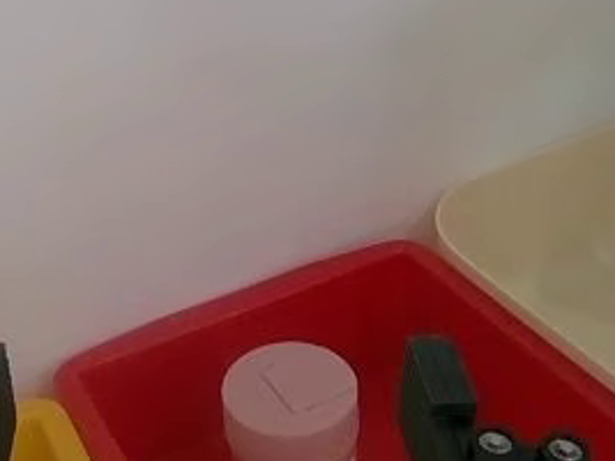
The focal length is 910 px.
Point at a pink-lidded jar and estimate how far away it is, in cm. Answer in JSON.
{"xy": [291, 441], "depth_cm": 32.2}
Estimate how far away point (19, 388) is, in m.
0.37
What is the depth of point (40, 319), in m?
0.36
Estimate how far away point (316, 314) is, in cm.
41.6
